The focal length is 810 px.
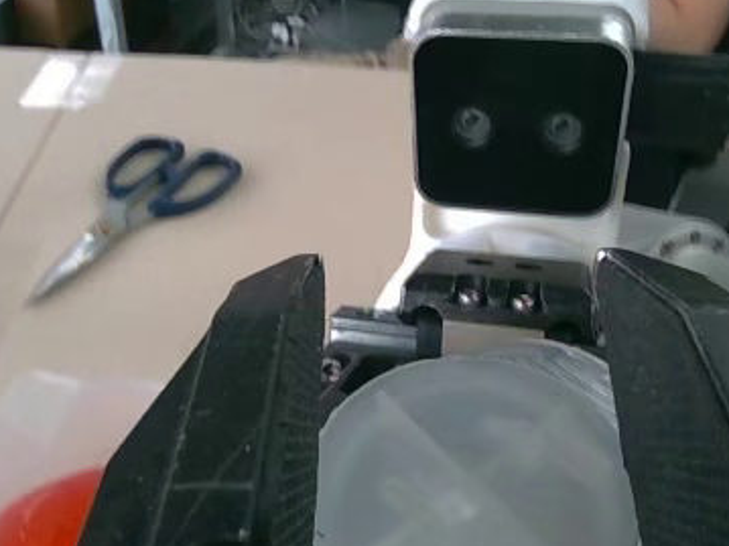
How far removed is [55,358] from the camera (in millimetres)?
388

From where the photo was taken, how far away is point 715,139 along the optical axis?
14.7 cm

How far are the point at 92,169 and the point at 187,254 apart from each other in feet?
0.340

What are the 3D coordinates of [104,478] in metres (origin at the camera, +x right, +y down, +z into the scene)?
(-0.021, 0.017, 0.067)

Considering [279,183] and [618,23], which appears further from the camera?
[279,183]

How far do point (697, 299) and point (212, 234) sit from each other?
1.343ft

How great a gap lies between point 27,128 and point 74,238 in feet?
0.424

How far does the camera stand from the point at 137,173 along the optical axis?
503mm

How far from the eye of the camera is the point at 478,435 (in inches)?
4.84

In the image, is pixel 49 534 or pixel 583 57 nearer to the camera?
pixel 583 57

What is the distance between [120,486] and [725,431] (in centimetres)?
4.9

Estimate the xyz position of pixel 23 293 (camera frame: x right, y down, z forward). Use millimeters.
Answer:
(-176, 10, 419)

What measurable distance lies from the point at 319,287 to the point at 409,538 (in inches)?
1.38

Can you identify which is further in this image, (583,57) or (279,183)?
(279,183)

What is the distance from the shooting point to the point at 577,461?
117 millimetres

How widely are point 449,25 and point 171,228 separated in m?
0.351

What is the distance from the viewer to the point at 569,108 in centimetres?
14.3

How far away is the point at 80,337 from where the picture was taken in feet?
1.312

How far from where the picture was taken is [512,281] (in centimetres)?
16.5

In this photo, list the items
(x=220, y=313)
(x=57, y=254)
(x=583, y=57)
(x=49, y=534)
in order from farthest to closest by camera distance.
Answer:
(x=57, y=254), (x=49, y=534), (x=583, y=57), (x=220, y=313)

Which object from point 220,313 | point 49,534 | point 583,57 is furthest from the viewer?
point 49,534

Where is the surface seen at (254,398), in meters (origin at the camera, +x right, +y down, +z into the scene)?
(-0.009, 0.011, 0.069)

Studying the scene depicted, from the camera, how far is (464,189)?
0.157 m
